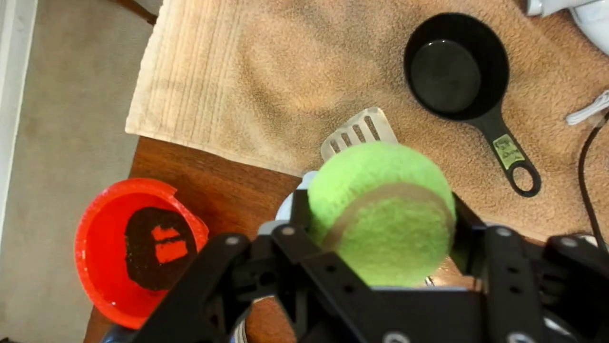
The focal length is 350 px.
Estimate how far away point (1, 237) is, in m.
1.406
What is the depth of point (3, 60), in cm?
127.3
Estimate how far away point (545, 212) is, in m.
0.315
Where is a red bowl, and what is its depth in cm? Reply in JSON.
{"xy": [125, 301], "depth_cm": 35.9}
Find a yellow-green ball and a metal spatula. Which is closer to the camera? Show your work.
Yellow-green ball: at (379, 188), depth ≈ 13.1 cm
Metal spatula: at (367, 127), depth ≈ 31.7 cm
Compare the depths: 13.1 < 31.7
Closer to the camera: yellow-green ball
